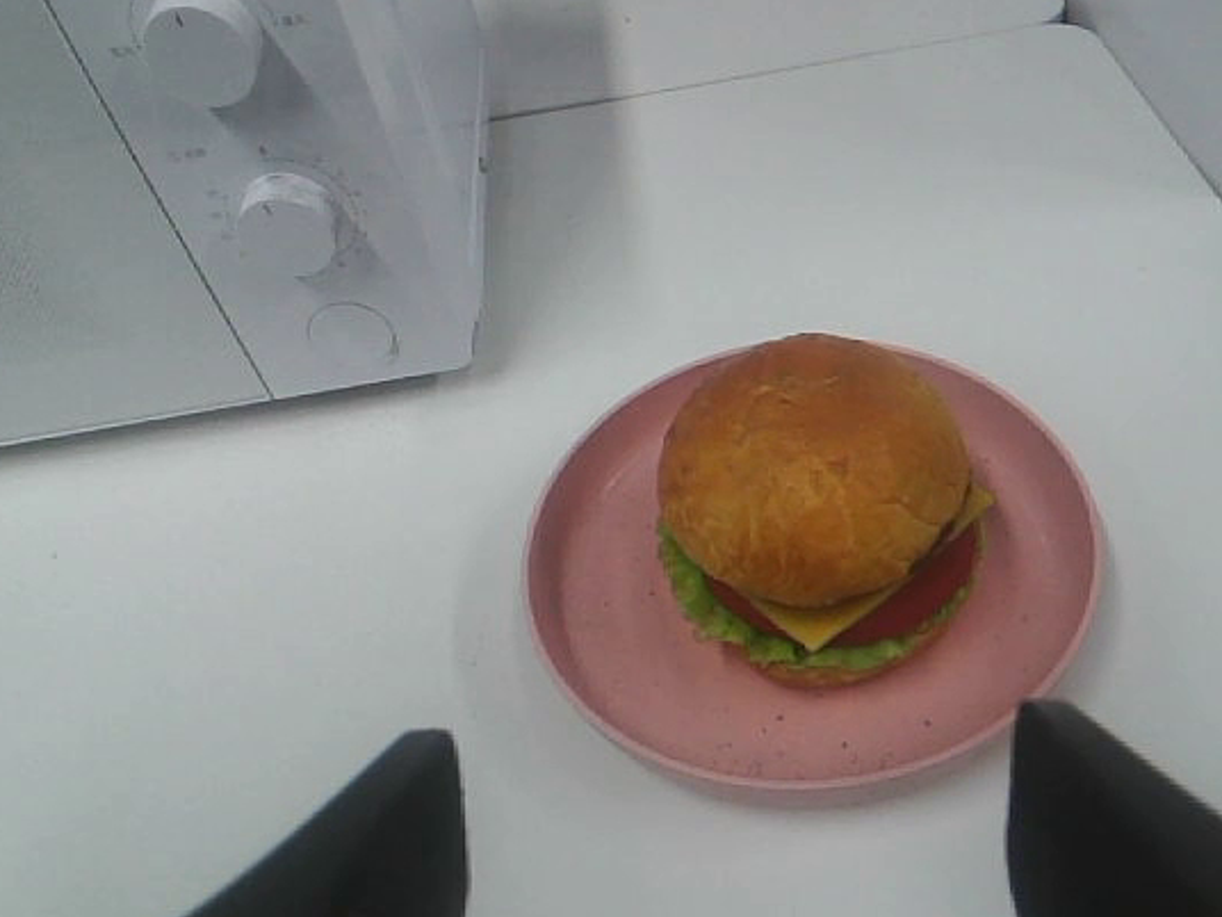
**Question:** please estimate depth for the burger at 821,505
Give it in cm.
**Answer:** ~33.1 cm

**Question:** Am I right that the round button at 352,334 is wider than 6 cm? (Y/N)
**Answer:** N

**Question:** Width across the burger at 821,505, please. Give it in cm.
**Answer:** ~11.2 cm

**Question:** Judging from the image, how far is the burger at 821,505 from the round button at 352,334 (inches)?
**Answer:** ~10.0 in

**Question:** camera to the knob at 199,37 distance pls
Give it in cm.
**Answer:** ~37.7 cm

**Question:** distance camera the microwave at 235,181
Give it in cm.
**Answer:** ~43.2 cm

